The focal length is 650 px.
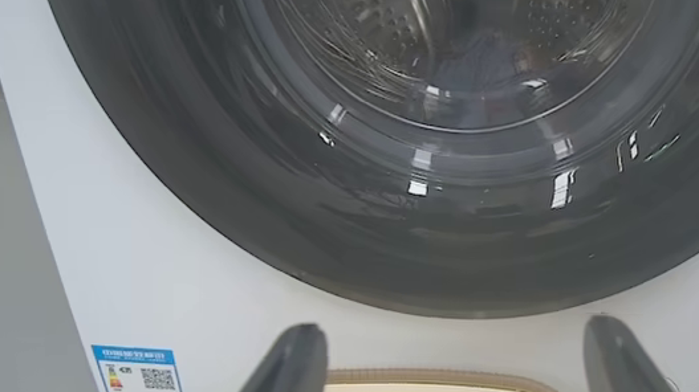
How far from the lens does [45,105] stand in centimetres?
44.8

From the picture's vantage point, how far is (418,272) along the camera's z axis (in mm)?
445

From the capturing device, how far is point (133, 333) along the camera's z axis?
546 millimetres

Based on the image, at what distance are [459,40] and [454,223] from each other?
12.2 cm

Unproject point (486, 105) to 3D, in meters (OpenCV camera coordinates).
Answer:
(0.094, -0.062, 0.437)

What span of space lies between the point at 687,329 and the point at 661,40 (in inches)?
9.89

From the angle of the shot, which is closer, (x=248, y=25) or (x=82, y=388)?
(x=248, y=25)

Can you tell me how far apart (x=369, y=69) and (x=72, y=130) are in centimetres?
19.5

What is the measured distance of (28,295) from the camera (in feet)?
2.536

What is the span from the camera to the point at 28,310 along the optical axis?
75.6 centimetres

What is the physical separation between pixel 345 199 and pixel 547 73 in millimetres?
158

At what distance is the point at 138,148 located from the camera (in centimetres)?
42.6

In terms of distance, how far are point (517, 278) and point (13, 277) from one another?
60.5cm

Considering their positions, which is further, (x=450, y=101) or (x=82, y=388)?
(x=82, y=388)

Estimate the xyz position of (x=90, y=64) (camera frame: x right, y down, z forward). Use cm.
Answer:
(-14.2, -7.3, 39.6)

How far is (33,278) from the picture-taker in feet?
2.590

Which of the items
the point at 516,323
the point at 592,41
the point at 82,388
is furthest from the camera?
the point at 82,388

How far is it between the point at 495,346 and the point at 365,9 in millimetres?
284

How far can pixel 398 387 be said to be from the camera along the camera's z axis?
0.523 m

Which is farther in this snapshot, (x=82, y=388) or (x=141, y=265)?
(x=82, y=388)

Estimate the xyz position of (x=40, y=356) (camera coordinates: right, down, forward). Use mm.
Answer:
(-308, 165, 711)

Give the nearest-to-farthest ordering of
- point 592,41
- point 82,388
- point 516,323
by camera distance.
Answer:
point 592,41, point 516,323, point 82,388

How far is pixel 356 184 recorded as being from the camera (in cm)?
43.6
